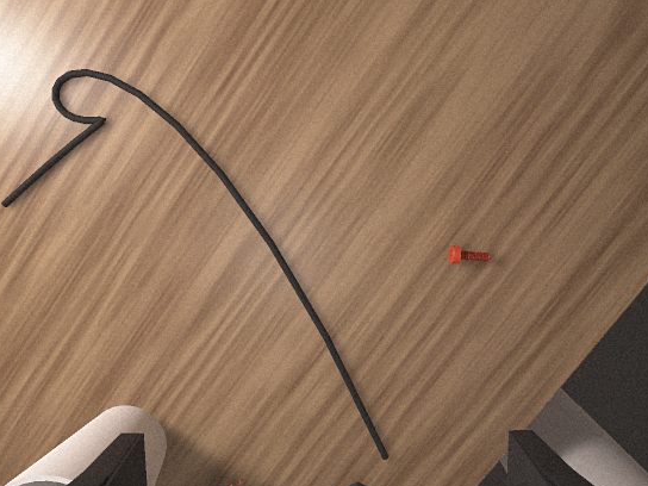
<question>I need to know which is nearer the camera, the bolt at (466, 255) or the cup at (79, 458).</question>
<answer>cup</answer>
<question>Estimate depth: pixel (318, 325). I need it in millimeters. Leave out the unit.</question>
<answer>324</answer>
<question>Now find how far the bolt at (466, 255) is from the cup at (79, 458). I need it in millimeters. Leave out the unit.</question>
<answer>252</answer>
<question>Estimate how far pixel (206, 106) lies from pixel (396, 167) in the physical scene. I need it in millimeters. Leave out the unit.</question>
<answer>127</answer>
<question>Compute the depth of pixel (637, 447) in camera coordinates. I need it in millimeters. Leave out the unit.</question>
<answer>1347</answer>
